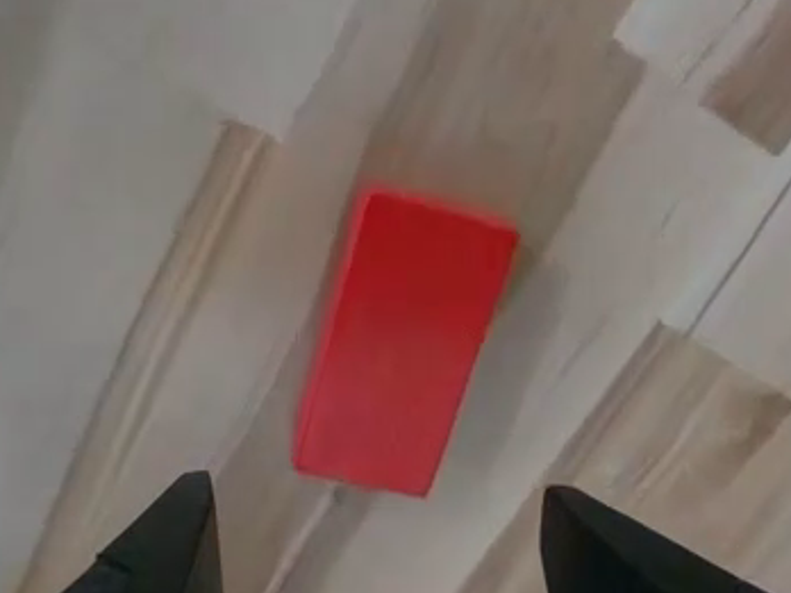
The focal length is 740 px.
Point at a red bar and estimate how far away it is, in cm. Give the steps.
Pixel: (405, 339)
Opposite edges: (355, 486), (445, 202)
Apparent span = √((445 − 355)² + (486 − 202)²) = 298 px
True span ≈ 6.2 cm
Distance from the camera = focal length × true span ÷ apparent span = 740 × 6.2 ÷ 298 = 15.4 cm
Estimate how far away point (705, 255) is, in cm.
15.8
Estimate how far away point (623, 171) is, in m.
0.15
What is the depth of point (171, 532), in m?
0.08
